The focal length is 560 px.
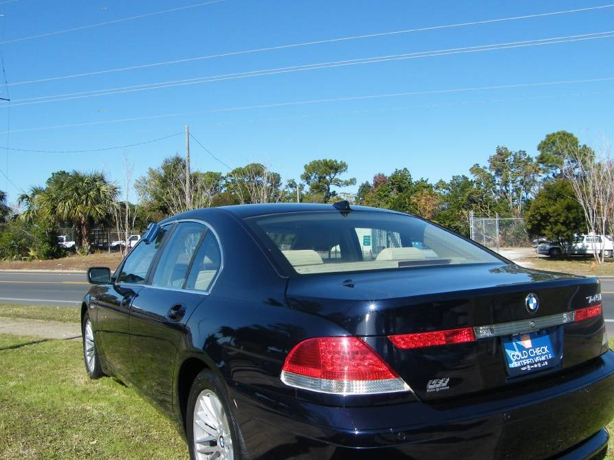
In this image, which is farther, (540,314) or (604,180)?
(604,180)

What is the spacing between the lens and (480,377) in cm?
226

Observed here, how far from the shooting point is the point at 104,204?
36160mm

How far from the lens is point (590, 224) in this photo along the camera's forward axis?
85.8 ft

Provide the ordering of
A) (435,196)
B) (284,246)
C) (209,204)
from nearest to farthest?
(284,246)
(209,204)
(435,196)

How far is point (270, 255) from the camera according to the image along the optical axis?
2858mm

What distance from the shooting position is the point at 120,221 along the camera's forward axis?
120ft

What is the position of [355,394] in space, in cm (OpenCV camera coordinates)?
(18, 62, 211)

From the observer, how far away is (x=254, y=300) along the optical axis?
8.71 ft

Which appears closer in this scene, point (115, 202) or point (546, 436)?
point (546, 436)

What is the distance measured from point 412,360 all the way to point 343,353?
268 millimetres

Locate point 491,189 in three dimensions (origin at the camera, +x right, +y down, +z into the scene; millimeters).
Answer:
(19732, -4284, 59823)

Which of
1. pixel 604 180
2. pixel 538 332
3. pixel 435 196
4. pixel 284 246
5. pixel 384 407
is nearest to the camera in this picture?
pixel 384 407

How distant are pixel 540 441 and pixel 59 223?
3972cm

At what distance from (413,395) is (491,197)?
59917 millimetres

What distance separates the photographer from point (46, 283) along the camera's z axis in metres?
20.5

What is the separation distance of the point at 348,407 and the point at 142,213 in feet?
145

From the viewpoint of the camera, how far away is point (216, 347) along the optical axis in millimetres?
2711

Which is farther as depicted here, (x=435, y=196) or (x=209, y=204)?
(x=435, y=196)

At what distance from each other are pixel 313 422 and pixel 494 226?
32.6 metres

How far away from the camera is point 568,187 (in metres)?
28.5

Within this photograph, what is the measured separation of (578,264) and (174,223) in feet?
82.4

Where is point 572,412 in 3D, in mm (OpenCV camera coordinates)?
(1180, 812, 2478)
